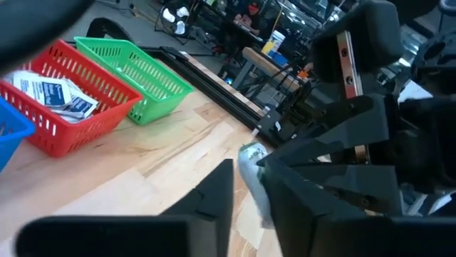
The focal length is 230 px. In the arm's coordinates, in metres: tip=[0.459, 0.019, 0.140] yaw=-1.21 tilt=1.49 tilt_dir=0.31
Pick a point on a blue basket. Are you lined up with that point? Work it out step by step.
Blue basket: pixel (16, 126)
Spot straight below the gripper: below the image
Offset right in the image ≈ -0.145 m
Offset up in the image ≈ 0.065 m
Image right, in the arm's axes = (cos(yaw), sin(yaw)) = (cos(-1.21), sin(-1.21)) = (0.353, -0.936)
Image up, in the arm's axes = (-sin(yaw), cos(yaw)) = (0.936, 0.353)
Move = offset right · image right + offset up · image up = -0.145 · (0.353, -0.936) + 0.065 · (0.936, 0.353) = (0.010, 0.159) m
Target = tip + move = (0.459, 0.019) + (0.010, 0.159) = (0.469, 0.178) m
Distance to move = √(0.010² + 0.159²) = 0.159 m
Lined up (within 0.02 m)? 0.159 ≥ 0.02, so no
